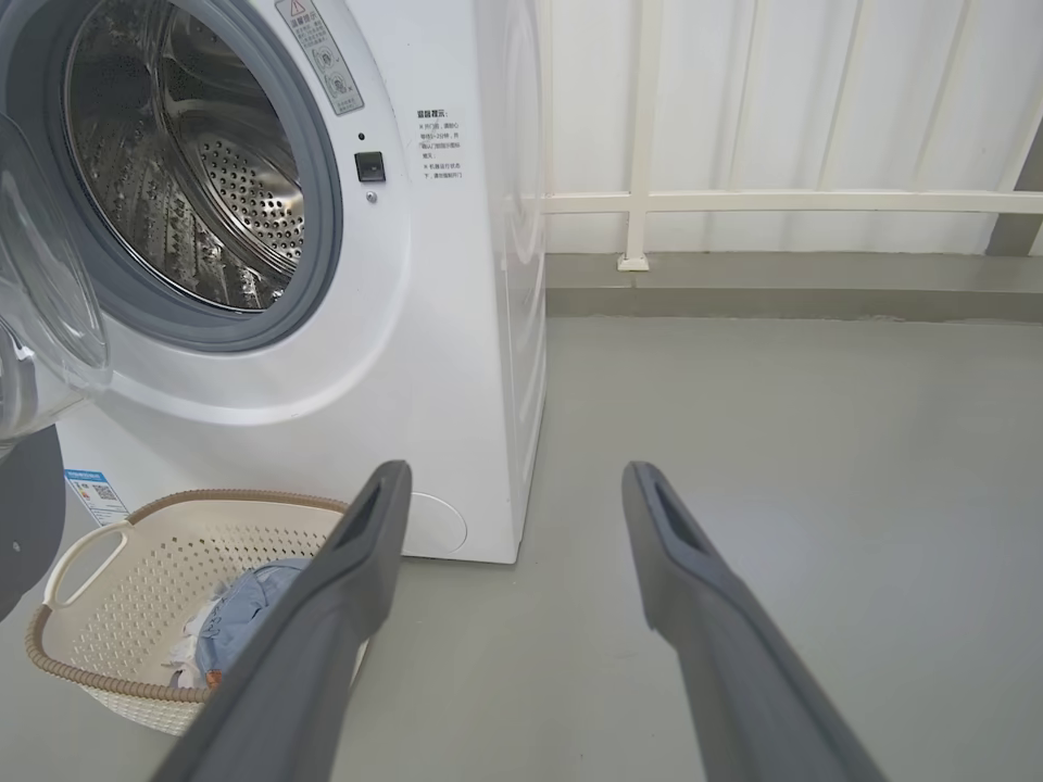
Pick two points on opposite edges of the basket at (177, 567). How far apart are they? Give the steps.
Physical span ≈ 22.2 cm
Edges: (87, 691), (236, 489)
Span in pixels = √((236 - 87)² + (691 - 489)²) = 251 px
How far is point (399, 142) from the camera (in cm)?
39.0
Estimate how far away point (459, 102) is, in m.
0.356
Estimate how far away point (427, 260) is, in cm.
42.1
